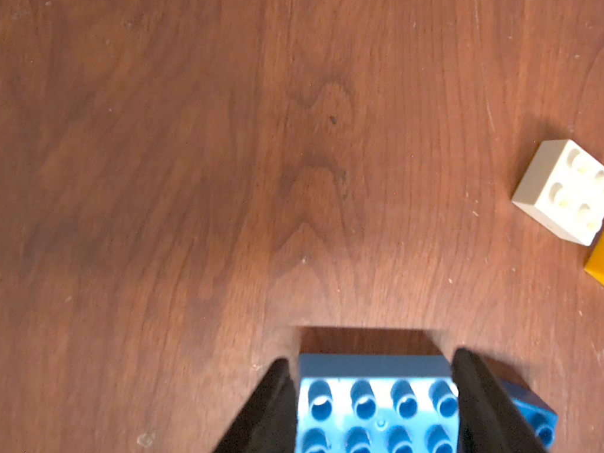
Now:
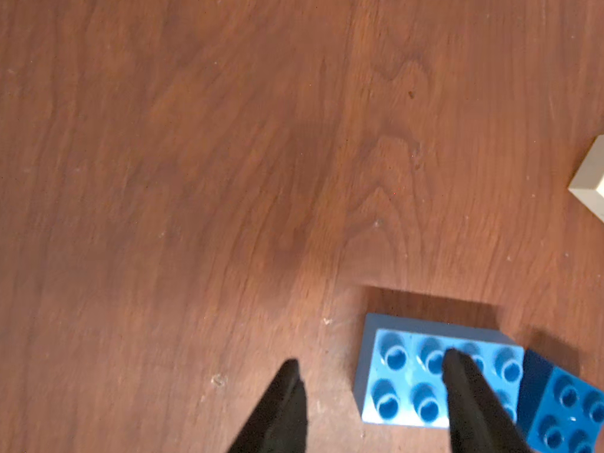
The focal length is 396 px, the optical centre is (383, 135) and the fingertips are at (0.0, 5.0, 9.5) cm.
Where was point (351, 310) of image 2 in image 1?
[282, 353]
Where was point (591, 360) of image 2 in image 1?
[543, 374]
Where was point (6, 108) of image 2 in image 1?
out of view
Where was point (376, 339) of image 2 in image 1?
[302, 389]
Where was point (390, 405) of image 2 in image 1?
out of view
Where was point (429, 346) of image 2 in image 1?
[360, 389]
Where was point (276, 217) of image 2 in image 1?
[193, 265]
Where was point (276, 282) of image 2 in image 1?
[198, 333]
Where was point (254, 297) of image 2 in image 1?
[176, 351]
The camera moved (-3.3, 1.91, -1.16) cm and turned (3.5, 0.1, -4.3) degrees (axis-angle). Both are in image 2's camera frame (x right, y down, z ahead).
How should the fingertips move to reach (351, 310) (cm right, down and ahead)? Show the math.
Match in image 1: (282, 353)
Lens distortion: small
Corrected for the turn = (282, 353) rotated by (-3.5, -0.1, 4.3) degrees = (260, 377)
Parallax in x = 260 − 351 = -91 px
Pixels from centre = 260 − 383 = -123 px
Depth = (focal length × move right − pixels from centre × move ahead) / parallax = (396 × (-3.3) − (-123) × (-1.16)) / (-91) = (-1306.8 − 142.68) / (-91) = -1449.48 / (-91) = 15.9 cm
Right of the camera ≈ -1.3 cm
Down from the camera ≈ 6.6 cm
Offset = (right, down, depth) − fingertips = (-1.3, 6.6, 15.9) − (0.0, 5.0, 9.5) = (-1.3, 1.6, 6.4) cm
Between the fingers? no
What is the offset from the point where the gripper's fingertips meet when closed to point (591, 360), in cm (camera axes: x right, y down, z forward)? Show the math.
Match in image 1: (543, 374)
Lens distortion: small
Corrected for the turn = (543, 374) rotated by (-3.5, -0.1, 4.3) degrees = (529, 420)
Parallax in x = 529 − 591 = -62 px
Pixels from centre = 529 − 383 = 146 px
Depth = (focal length × move right − pixels from centre × move ahead) / parallax = (396 × (-3.3) − 146 × (-1.16)) / (-62) = (-1306.8 − (-169.36)) / (-62) = -1137.44 / (-62) = 18.3 cm
Right of the camera ≈ 9.6 cm
Down from the camera ≈ 9.7 cm
Offset = (right, down, depth) − fingertips = (9.6, 9.7, 18.3) − (0.0, 5.0, 9.5) = (9.6, 4.7, 8.8) cm
Between the fingers? no
